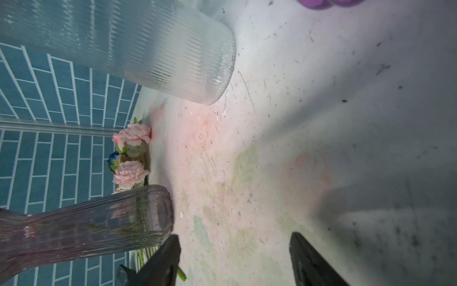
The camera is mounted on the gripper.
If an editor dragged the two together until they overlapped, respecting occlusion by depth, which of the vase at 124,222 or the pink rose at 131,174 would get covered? the pink rose
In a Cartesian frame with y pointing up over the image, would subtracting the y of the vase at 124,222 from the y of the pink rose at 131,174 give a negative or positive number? positive
